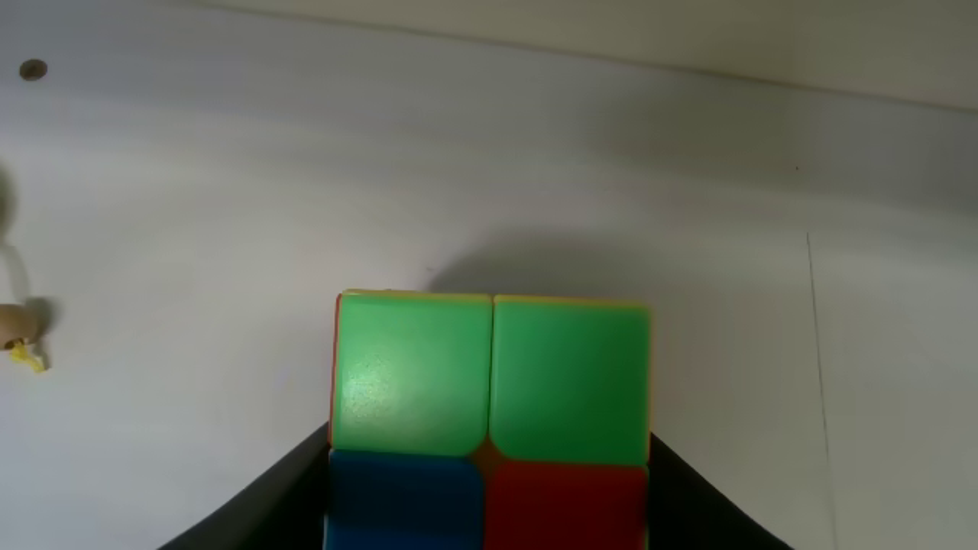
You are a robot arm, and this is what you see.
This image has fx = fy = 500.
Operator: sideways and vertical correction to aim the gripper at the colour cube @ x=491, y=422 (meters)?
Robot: right 0.001 metres / up 0.013 metres
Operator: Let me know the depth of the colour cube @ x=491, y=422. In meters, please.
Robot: 0.085 metres
